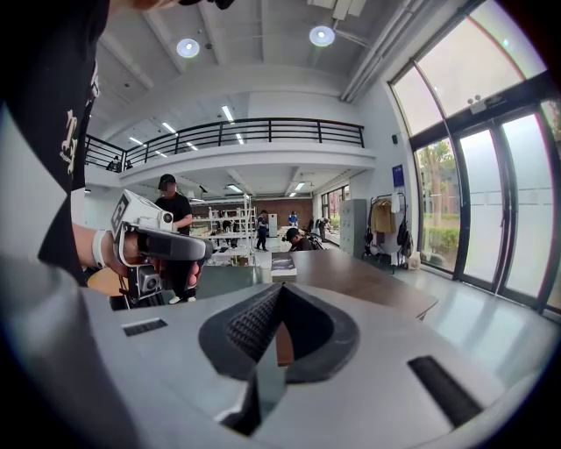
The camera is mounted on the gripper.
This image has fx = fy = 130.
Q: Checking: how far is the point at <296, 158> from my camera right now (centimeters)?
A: 285.4 cm from the camera.
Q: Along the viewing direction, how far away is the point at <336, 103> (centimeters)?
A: 306.9 cm or so.
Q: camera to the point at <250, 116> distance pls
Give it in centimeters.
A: Its depth is about 299.5 cm.
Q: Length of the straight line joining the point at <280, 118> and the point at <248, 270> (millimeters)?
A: roughly 3833 mm
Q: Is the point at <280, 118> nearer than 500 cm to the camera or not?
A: yes
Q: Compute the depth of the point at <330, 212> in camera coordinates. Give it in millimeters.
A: Approximately 5559 mm.
